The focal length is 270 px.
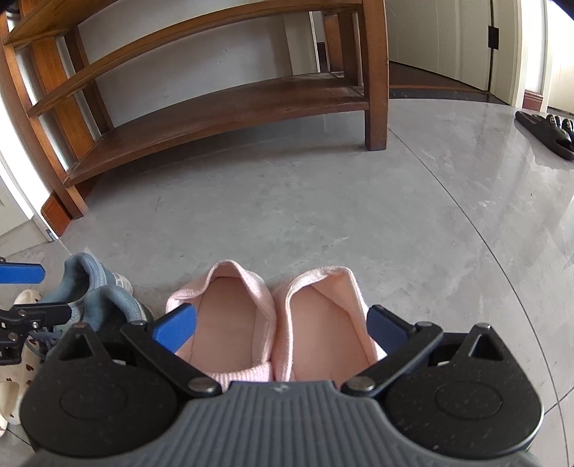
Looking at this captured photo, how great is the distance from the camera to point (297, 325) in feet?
0.80

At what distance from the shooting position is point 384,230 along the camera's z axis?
1.033ft

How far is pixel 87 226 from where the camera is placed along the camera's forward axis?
17.46 inches

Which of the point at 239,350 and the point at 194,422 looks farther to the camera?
the point at 239,350

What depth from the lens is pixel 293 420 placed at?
46 mm

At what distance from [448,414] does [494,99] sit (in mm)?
1158

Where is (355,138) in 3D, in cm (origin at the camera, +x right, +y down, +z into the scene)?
(13.4, -21.2, 48.9)

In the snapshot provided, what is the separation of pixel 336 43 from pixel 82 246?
2.369 ft

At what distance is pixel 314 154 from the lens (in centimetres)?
46.6

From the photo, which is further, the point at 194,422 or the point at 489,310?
the point at 489,310

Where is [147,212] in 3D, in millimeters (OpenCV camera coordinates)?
(-250, -57, 428)

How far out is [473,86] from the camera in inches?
30.44

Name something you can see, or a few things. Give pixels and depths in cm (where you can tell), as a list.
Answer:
- white patterned slipper (14, 373)
- sneakers (96, 298): 20.0 cm

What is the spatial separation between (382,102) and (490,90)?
0.86m

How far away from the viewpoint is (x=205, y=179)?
0.46m

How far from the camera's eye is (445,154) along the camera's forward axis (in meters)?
0.42

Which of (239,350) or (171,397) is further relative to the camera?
(239,350)

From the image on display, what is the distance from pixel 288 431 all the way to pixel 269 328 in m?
0.15
